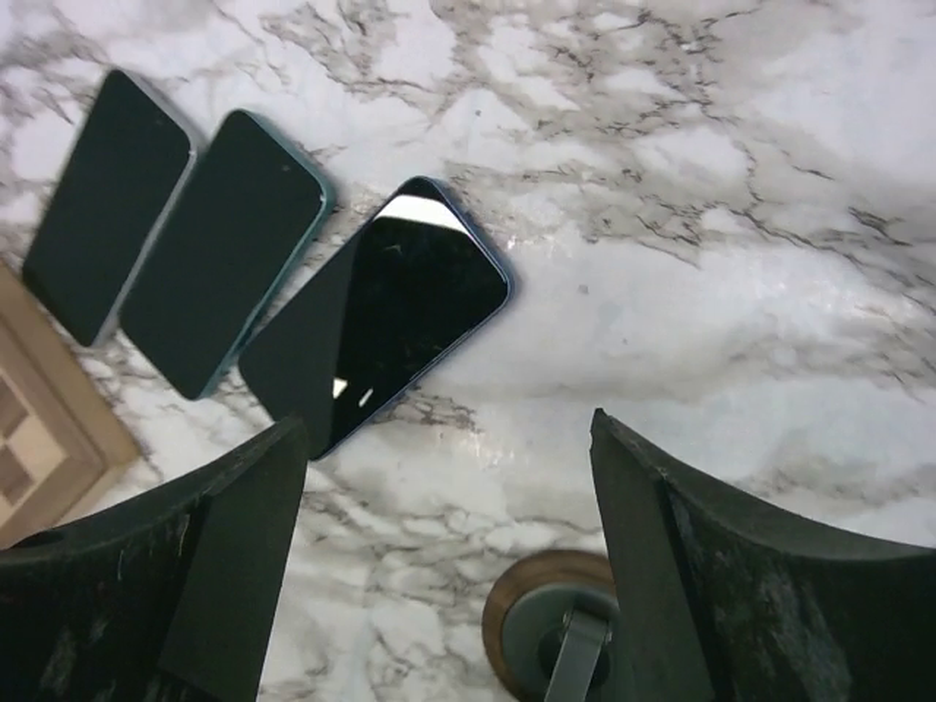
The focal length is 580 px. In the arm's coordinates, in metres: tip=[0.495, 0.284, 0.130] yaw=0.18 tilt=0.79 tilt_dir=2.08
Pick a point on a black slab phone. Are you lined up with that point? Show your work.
Black slab phone: at (132, 160)
Going straight down, the gripper lands at: (537, 364)
Error right in the picture: about -0.210 m
Error up in the picture: about 0.102 m
Picture right, in the arm's axes = (cos(yaw), sin(yaw)) = (cos(0.18), sin(0.18)) = (0.984, 0.179)
Picture up, in the arm's axes = (-sin(yaw), cos(yaw)) = (-0.179, 0.984)
Move = error right * picture right + error up * picture up = -0.210 * (0.984, 0.179) + 0.102 * (-0.179, 0.984) = (-0.225, 0.063) m
Target = tip + move = (0.495, 0.284) + (-0.225, 0.063) = (0.270, 0.347) m
Length of the move = sqrt((-0.225)^2 + 0.063^2) = 0.234 m
Lined up (within 0.02 m)? 0.234 >= 0.02, so no
